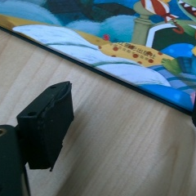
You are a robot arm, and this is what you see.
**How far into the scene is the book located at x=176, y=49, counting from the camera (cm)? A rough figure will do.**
Somewhere near 11 centimeters.

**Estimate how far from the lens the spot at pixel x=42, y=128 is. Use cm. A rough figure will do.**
It's roughly 7 centimeters from the lens.

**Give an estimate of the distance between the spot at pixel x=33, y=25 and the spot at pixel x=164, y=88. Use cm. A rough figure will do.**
Looks like 10 centimeters.

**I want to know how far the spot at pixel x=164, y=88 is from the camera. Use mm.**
107 millimeters, roughly.

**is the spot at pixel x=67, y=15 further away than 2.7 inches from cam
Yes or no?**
yes

